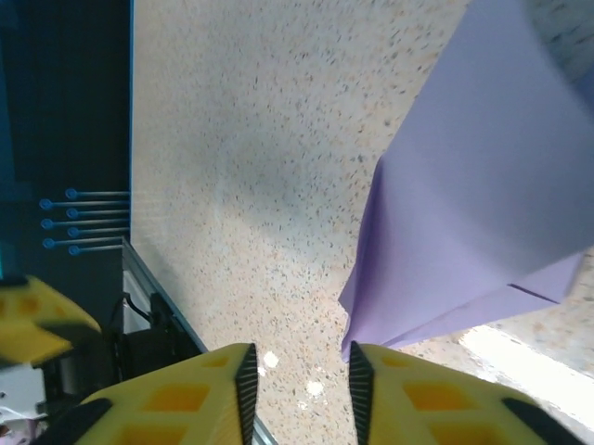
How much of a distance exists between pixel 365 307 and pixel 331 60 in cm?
15.6

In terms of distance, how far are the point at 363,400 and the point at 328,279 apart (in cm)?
17.3

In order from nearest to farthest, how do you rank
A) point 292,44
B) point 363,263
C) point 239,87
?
1. point 363,263
2. point 292,44
3. point 239,87

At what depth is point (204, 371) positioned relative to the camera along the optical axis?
0.241 ft

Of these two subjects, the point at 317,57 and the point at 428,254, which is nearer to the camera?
the point at 428,254

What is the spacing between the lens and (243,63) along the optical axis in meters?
0.316

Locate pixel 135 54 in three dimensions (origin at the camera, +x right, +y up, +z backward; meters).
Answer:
(-0.262, 0.276, -0.577)

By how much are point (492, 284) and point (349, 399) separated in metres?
0.131

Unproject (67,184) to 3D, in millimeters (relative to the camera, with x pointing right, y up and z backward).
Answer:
(-404, 74, -630)

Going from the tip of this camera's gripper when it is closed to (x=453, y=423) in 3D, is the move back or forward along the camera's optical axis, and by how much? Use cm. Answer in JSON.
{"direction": "back", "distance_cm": 3.7}

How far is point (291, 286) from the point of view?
11.16 inches

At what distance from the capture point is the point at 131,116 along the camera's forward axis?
62.2 centimetres

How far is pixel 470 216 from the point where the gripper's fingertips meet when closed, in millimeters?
114

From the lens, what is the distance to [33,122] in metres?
0.576

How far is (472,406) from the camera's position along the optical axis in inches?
2.36

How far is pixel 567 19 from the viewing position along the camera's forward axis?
0.437 ft

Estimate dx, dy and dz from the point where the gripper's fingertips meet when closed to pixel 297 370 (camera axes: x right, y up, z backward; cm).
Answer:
(-0.2, -7.9, -19.2)

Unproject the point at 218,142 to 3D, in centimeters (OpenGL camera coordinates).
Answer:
(-8.0, 8.4, -36.5)

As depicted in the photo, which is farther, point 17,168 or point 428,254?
point 17,168

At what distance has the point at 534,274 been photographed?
0.148m

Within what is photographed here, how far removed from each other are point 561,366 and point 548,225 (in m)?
0.056

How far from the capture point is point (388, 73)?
0.197 m

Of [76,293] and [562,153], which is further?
[76,293]

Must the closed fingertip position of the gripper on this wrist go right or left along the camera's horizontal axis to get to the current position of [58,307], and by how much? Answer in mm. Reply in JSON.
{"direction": "left", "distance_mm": 119}

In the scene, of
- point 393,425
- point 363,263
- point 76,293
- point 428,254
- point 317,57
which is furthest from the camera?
point 76,293

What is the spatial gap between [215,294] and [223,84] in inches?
8.51
